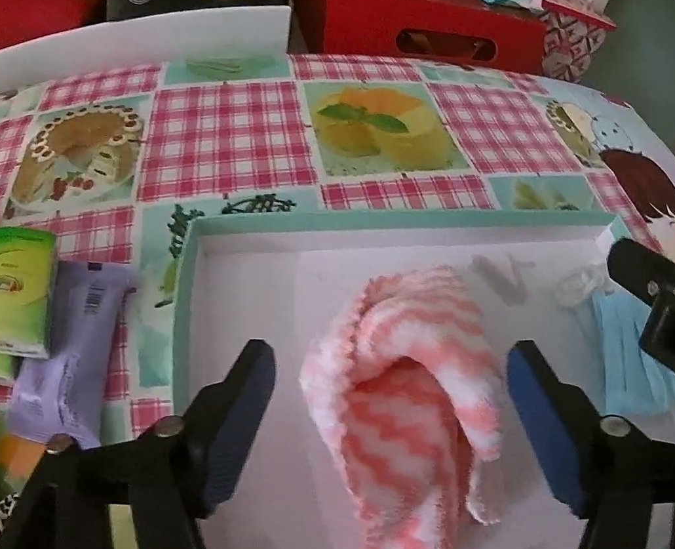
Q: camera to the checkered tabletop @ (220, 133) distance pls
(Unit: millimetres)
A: 275
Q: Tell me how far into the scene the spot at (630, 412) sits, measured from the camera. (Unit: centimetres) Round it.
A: 18
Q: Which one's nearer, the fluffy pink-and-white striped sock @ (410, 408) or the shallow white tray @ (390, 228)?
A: fluffy pink-and-white striped sock
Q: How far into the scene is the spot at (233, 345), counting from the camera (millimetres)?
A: 193
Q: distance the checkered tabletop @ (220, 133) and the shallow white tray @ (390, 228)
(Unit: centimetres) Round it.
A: 15
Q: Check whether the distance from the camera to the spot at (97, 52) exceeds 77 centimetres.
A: No.
